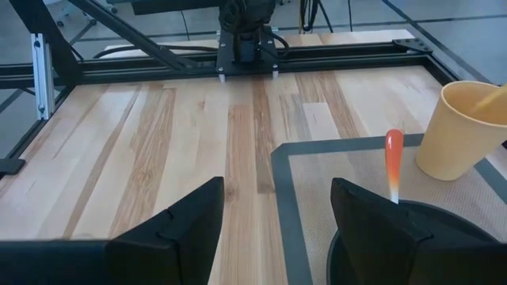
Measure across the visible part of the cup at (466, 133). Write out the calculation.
True size ≈ 11.8 cm
Edge pixels: (448, 179), (486, 84)
Apparent size = √((486 - 448)² + (179 - 84)²) = 102 px
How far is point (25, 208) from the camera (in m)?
0.328
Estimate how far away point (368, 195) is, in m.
0.086
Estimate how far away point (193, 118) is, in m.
0.439
